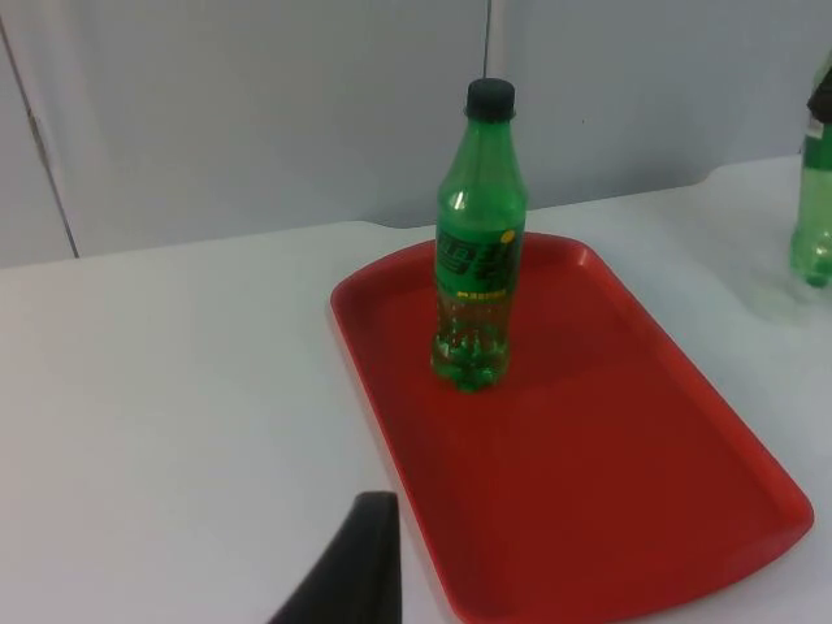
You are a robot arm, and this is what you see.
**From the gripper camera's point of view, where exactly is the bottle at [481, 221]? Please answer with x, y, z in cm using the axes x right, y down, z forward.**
3.9, -6.8, 51.8

